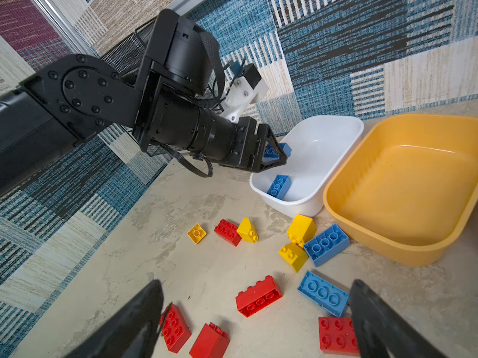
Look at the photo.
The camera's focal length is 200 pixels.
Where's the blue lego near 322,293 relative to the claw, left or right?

Right.

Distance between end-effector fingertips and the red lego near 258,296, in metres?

0.229 metres.

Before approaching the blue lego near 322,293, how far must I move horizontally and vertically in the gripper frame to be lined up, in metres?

Right: 0.095 metres, down: 0.174 metres.

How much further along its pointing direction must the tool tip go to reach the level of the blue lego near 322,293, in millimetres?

124 millimetres.

